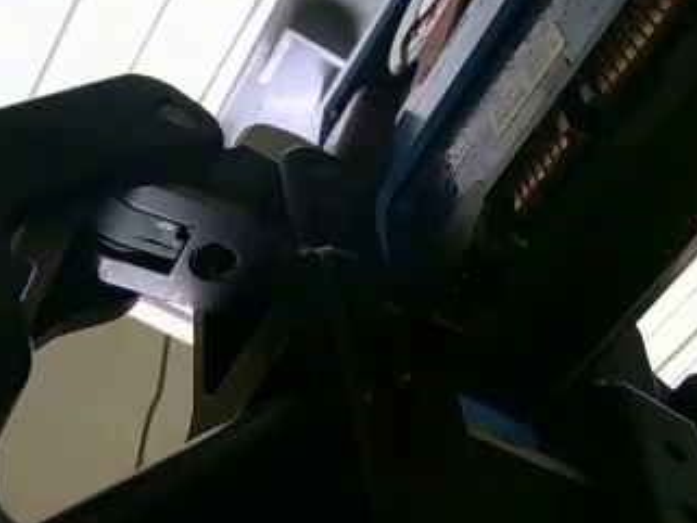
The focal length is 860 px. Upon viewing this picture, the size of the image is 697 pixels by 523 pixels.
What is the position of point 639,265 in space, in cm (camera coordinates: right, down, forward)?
(3.2, 0.0, 9.2)

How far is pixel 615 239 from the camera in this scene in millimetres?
92

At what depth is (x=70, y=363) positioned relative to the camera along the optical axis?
558 mm

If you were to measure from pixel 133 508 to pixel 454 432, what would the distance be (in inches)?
1.14

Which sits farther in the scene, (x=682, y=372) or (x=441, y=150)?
(x=682, y=372)

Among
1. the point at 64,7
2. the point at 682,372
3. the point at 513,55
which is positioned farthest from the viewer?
the point at 682,372

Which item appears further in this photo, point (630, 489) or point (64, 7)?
point (64, 7)

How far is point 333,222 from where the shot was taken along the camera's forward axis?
0.353 feet

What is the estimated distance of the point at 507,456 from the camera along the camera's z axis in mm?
89

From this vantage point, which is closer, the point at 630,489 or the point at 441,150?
the point at 630,489

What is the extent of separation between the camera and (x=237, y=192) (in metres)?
0.11

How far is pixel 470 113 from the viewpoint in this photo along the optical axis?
11.2 cm

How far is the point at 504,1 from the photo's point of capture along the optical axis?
0.11 m

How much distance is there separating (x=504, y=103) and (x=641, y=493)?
48 millimetres

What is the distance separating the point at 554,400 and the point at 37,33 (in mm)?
428

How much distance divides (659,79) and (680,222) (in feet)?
0.05

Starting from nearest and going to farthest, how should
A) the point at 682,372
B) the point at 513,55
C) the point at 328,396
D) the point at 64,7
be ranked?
1. the point at 328,396
2. the point at 513,55
3. the point at 64,7
4. the point at 682,372

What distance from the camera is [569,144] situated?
9.1 centimetres

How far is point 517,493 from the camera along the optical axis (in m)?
0.09

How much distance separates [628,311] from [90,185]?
0.06m

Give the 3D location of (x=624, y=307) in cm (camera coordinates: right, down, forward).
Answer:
(3.1, 0.5, 9.4)

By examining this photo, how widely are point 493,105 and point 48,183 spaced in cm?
5.3

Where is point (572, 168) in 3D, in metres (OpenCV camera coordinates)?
(0.024, -0.010, 0.091)
